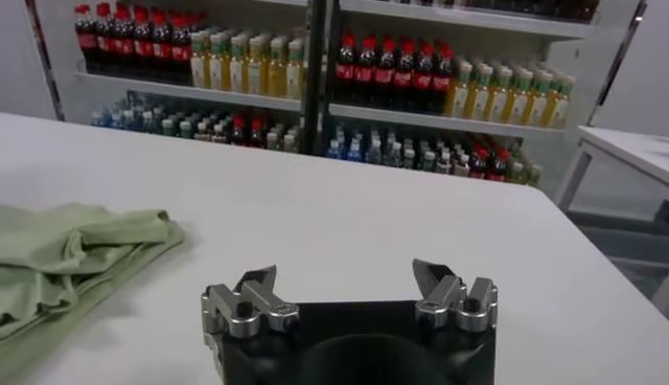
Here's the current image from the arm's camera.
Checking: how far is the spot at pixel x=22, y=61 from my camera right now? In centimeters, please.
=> That's 196.0 centimeters.
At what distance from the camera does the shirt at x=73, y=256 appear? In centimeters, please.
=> About 33.6 centimeters.
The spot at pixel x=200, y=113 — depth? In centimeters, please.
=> That's 151.4 centimeters.
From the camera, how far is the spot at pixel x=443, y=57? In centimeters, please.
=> It's 123.0 centimeters away.
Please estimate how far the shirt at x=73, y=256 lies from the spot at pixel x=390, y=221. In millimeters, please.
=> About 362 millimeters apart.
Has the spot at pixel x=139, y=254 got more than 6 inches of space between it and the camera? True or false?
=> True
